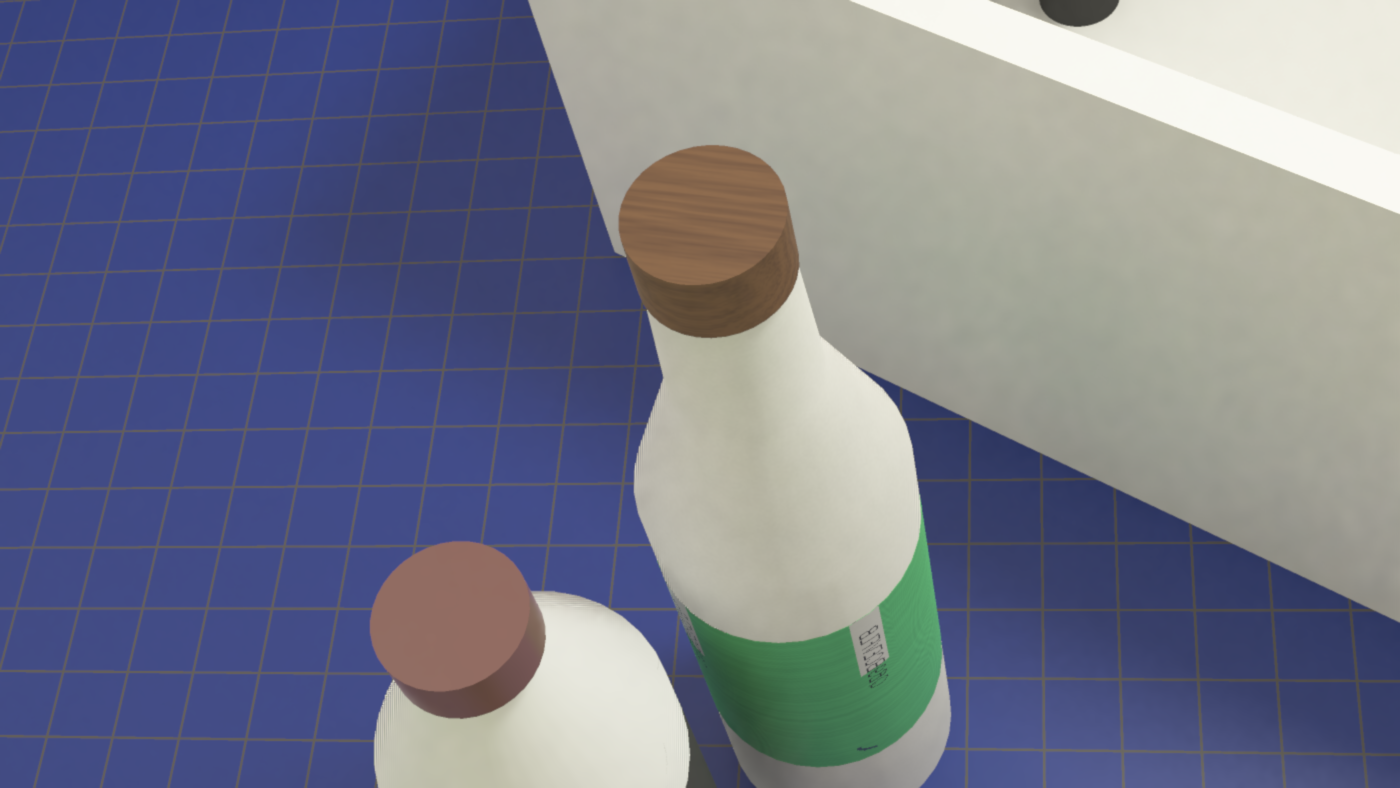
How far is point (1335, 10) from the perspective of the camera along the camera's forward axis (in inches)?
25.32

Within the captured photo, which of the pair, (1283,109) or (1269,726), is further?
(1283,109)

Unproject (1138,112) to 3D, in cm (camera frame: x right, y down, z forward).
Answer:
(9.2, -5.9, 42.9)

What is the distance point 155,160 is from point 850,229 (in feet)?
0.897

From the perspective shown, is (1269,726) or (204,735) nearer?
(1269,726)

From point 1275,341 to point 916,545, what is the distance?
98 mm

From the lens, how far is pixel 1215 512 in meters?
0.551

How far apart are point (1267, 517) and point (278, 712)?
0.278 metres

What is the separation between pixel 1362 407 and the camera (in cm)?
46.9

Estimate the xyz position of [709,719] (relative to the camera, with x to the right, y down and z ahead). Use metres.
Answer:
(0.003, 0.089, 0.558)

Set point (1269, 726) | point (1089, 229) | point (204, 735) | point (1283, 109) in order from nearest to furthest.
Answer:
point (1089, 229) → point (1269, 726) → point (204, 735) → point (1283, 109)

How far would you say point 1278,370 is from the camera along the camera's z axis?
0.477m

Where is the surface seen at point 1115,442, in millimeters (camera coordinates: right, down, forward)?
(112, 13, 552)

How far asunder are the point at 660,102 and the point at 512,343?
0.379ft

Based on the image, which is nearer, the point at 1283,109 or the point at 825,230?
the point at 825,230

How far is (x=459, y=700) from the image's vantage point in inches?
14.55

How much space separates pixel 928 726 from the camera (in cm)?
51.6

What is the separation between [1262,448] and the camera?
510mm

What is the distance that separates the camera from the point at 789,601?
423mm

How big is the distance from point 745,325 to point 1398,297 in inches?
6.02

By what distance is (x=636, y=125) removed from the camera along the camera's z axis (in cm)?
56.6

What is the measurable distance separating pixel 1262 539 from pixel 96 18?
0.446m

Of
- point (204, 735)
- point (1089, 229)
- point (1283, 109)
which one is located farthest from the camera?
point (1283, 109)
